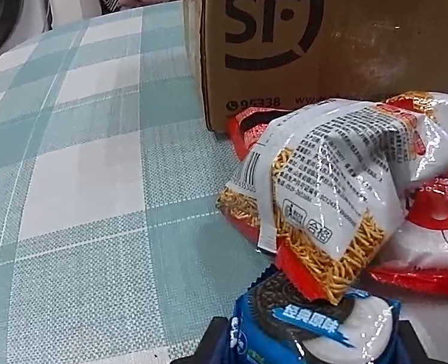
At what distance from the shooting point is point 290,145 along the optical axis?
0.424 feet

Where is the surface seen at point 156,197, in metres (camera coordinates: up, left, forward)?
(-0.009, 0.041, 0.219)

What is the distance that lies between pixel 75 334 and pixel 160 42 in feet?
1.124

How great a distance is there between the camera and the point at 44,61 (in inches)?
16.13

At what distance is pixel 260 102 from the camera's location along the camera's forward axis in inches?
9.30

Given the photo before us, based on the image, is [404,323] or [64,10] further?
[64,10]

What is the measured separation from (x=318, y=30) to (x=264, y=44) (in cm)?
3.3

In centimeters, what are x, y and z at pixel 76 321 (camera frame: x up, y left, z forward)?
(-6.3, 7.5, 16.0)

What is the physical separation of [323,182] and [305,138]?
1.8 cm

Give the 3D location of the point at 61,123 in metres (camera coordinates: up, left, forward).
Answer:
(0.053, 0.142, 0.295)

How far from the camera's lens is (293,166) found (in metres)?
0.125

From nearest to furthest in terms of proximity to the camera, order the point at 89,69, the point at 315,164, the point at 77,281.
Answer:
the point at 315,164
the point at 77,281
the point at 89,69

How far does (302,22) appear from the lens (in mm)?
201

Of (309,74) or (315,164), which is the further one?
(309,74)

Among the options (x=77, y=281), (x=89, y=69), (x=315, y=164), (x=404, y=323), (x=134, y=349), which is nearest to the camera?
(x=404, y=323)

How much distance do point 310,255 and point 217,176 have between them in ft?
0.397

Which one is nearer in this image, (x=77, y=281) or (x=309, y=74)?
(x=77, y=281)

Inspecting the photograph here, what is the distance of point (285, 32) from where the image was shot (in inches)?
8.04

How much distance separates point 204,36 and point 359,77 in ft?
0.347

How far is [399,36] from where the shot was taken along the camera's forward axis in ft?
0.690

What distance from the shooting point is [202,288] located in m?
0.171

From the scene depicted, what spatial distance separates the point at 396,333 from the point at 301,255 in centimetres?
4.0

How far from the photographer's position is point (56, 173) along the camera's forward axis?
0.805 feet
